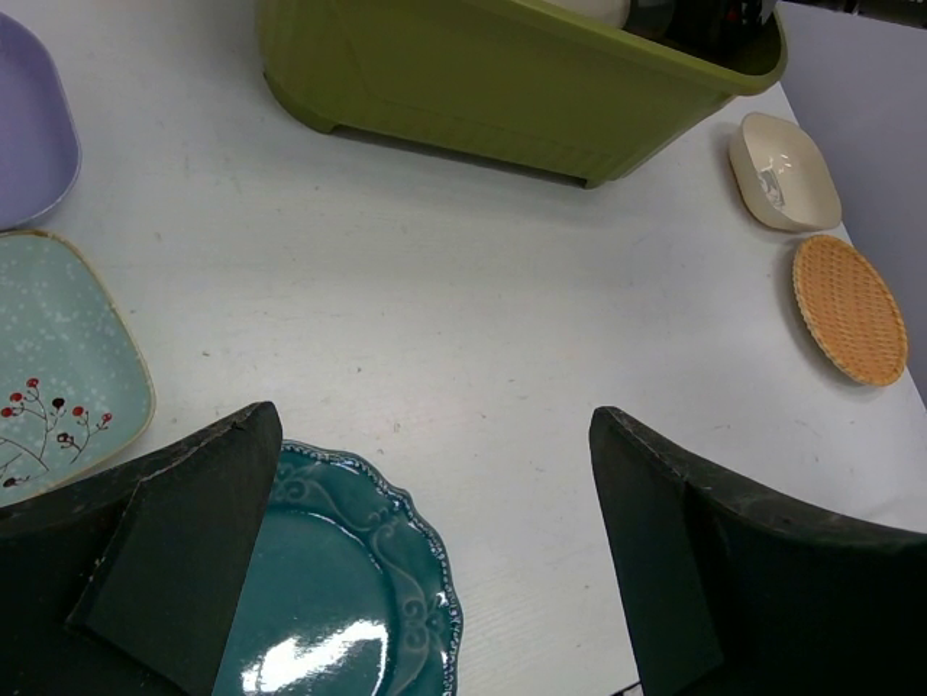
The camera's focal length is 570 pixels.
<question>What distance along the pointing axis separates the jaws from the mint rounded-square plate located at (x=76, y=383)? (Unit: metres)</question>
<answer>0.093 m.</answer>
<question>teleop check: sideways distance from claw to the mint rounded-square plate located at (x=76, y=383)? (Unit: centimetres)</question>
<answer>Left 19.4 cm.</answer>
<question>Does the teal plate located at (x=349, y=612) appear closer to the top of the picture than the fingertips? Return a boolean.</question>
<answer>False.</answer>
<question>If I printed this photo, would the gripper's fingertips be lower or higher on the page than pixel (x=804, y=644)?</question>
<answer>Higher.</answer>
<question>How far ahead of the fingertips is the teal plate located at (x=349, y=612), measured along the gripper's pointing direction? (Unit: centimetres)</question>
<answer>0.8 cm.</answer>
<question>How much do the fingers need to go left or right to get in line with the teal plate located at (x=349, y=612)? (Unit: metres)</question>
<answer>Left 0.053 m.</answer>
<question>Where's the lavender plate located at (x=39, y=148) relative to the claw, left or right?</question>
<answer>Left.</answer>
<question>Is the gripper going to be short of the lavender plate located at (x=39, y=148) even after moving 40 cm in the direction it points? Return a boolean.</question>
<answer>False</answer>
